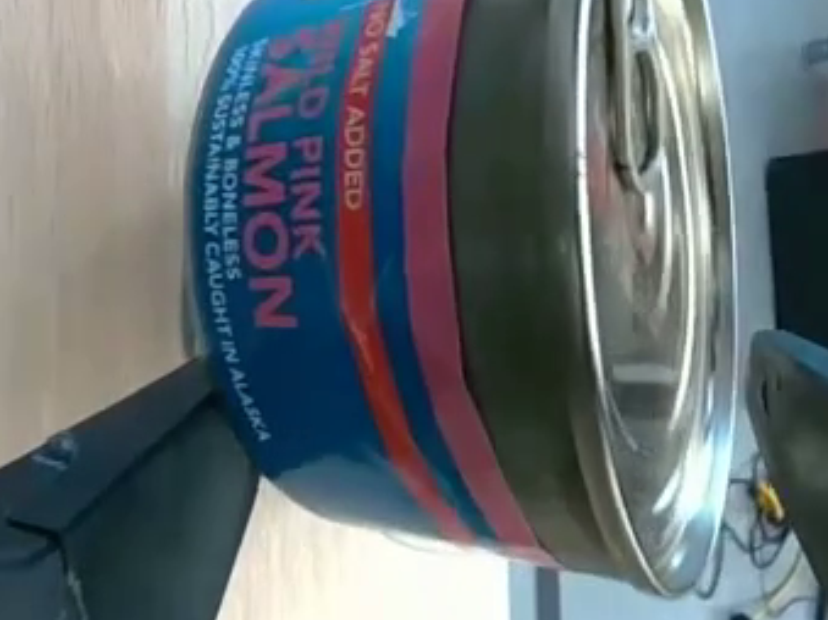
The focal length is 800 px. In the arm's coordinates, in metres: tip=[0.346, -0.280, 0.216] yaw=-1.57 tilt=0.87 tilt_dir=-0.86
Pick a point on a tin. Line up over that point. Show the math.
Tin: pixel (460, 269)
Going straight down, the gripper lands at: (529, 376)
Error right in the image ≈ -0.033 m
Error up in the image ≈ 0.010 m
Image right, in the arm's axes = (cos(yaw), sin(yaw)) = (cos(-1.57), sin(-1.57)) = (0.001, -1.000)
Image up, in the arm's axes = (-sin(yaw), cos(yaw)) = (1.000, 0.001)
Move = error right × image right + error up × image up = -0.033 × (0.001, -1.000) + 0.010 × (1.000, 0.001) = (0.010, 0.033) m
New position = tip + move = (0.346, -0.280) + (0.010, 0.033) = (0.356, -0.247) m
Length of the move = √(0.010² + 0.033²) = 0.034 m
Already lined up (within 0.02 m)? 0.034 ≥ 0.02, so no
